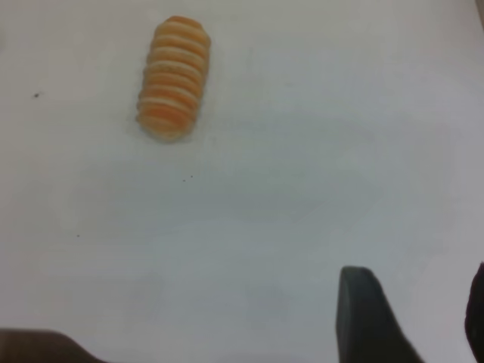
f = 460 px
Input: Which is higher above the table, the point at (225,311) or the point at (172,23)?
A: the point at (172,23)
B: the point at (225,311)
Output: A
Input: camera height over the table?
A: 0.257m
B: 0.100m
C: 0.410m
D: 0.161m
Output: C
